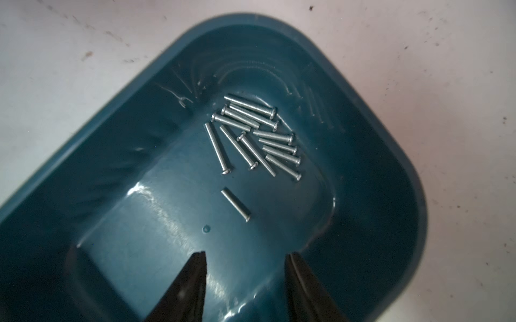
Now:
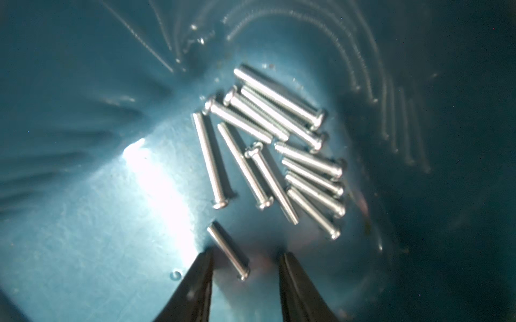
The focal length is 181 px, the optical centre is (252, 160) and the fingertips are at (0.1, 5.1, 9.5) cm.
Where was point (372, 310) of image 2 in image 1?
[334, 222]
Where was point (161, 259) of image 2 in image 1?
[196, 218]
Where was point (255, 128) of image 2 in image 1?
[240, 124]
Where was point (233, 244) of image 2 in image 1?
[238, 200]
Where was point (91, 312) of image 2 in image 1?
[153, 268]
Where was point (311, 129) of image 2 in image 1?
[270, 118]
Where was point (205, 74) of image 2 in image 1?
[209, 102]
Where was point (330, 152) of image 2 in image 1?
[285, 130]
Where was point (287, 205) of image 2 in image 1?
[266, 164]
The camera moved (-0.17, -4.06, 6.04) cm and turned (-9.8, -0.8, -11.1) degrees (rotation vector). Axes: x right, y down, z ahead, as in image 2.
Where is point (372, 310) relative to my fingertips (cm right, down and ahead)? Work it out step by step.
In image 1: (334, 222)
Lens distortion: small
Without the rotation = (334, 222) rotated by (9.8, 0.8, 11.1) degrees = (323, 203)
Disparity in y = 203 − 310 = -107 px
Pixels from centre = 203 − 160 = 43 px
Depth = (focal length × move down − pixels from centre × move ahead) ÷ disparity = (181 × (-4.06) − 43 × 6.04) ÷ (-107) = (-734.86 − 259.72) ÷ (-107) = -994.58 ÷ (-107) = 9.3 cm
Right of the camera ≈ 6.2 cm
Down from the camera ≈ 7.2 cm
Offset = (right, down, depth) − fingertips = (6.2, 7.2, 9.3) − (0.1, 5.1, 9.5) = (6.1, 2.1, -0.2) cm
Between the fingers? no
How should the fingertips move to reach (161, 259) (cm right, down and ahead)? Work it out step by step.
In image 1: (196, 218)
Lens distortion: small
Without the rotation = (196, 218) rotated by (9.8, 0.8, 11.1) degrees = (194, 174)
Disparity in y = 174 − 259 = -85 px
Pixels from centre = 174 − 160 = 14 px
Depth = (focal length × move down − pixels from centre × move ahead) ÷ disparity = (181 × (-4.06) − 14 × 6.04) ÷ (-85) = (-734.86 − 84.56) ÷ (-85) = -819.42 ÷ (-85) = 9.6 cm
Right of the camera ≈ -4.8 cm
Down from the camera ≈ 4.9 cm
Offset = (right, down, depth) − fingertips = (-4.8, 4.9, 9.6) − (0.1, 5.1, 9.5) = (-4.9, -0.2, 0.1) cm
Between the fingers? maybe
